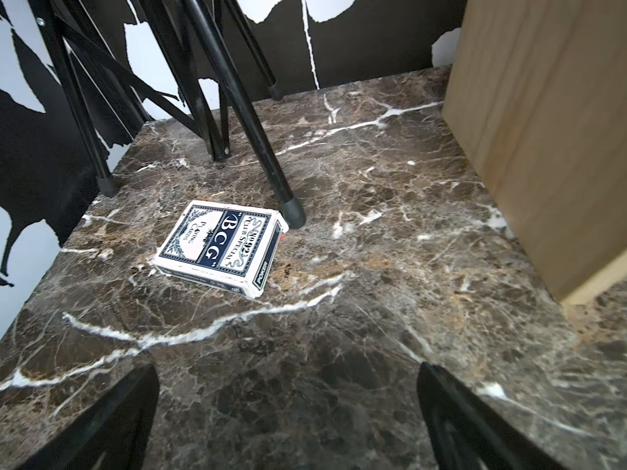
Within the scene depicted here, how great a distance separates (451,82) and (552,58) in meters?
0.125

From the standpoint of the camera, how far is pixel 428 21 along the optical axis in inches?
13.33

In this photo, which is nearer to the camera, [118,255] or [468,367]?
[468,367]

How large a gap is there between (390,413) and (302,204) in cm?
15.6

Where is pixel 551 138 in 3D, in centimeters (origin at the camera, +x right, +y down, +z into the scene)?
(12.9, -5.0, 15.5)

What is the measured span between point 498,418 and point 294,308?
0.122 metres

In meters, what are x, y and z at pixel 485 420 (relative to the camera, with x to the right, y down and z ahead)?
(0.045, 0.045, 0.075)

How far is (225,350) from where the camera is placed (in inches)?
6.65

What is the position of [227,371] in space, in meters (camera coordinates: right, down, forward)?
(-0.054, 0.079, 0.161)

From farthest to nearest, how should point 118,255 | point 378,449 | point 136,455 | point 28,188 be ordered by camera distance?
point 28,188, point 118,255, point 378,449, point 136,455

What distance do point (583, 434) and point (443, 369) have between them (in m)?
0.095

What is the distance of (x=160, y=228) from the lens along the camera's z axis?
0.244 m

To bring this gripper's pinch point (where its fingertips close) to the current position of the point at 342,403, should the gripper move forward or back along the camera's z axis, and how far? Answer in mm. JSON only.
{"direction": "forward", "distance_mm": 50}

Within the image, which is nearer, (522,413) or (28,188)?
(522,413)

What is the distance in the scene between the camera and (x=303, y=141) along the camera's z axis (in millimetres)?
295

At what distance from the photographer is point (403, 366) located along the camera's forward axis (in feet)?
0.505

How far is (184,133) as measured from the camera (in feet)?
1.131

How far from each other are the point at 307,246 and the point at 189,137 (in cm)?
24.5

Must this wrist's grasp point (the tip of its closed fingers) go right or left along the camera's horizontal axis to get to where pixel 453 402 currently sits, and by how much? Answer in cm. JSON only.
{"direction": "right", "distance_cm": 5.0}

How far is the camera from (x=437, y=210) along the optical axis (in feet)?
0.704

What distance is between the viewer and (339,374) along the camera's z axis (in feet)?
0.506

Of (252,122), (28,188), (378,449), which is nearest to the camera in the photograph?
(378,449)

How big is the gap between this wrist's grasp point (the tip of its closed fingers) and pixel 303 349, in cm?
7.1

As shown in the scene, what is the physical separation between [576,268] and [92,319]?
0.316 meters

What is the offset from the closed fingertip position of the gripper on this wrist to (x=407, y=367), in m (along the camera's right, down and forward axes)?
(0.060, 0.020, 0.057)

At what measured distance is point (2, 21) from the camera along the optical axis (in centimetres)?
23.9

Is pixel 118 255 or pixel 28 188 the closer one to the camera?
pixel 118 255
